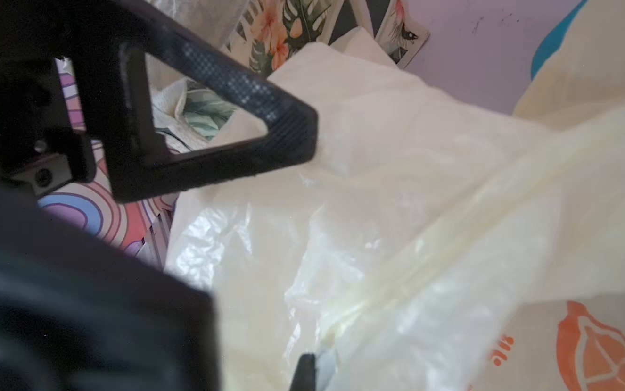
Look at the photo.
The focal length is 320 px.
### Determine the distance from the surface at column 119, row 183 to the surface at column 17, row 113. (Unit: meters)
Approximately 0.033 m.

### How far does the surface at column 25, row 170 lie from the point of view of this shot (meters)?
Approximately 0.099 m.

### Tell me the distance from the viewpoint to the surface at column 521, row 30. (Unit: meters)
Approximately 0.311 m.

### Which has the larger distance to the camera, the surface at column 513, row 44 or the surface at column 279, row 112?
The surface at column 513, row 44.

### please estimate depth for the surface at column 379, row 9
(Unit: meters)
Approximately 0.322 m.

